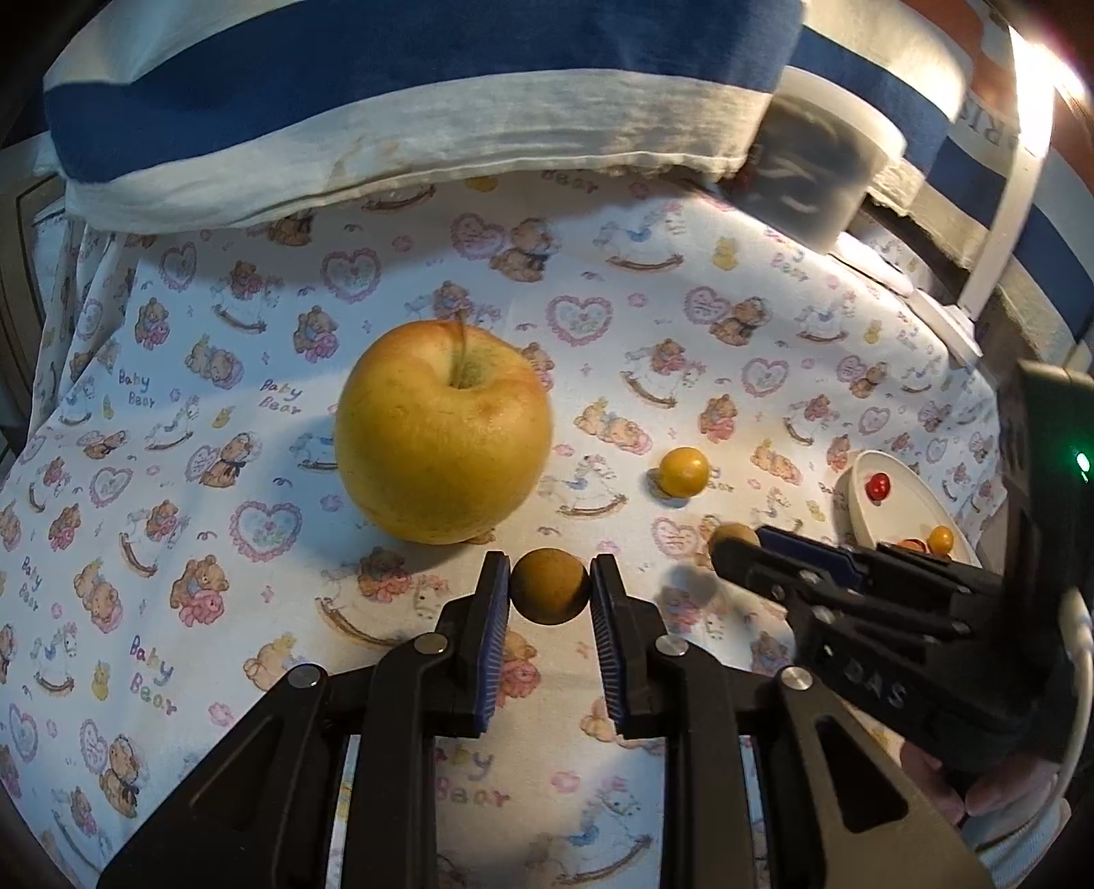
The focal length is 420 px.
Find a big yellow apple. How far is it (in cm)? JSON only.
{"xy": [442, 424], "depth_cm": 13.1}
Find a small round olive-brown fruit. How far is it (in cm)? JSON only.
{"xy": [548, 585], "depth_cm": 11.0}
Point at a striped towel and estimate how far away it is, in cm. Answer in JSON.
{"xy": [423, 106], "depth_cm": 11.1}
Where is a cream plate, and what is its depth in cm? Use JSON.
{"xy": [894, 517], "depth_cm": 26.7}
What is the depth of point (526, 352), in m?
0.238
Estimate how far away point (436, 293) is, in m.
0.212
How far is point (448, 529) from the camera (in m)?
0.148
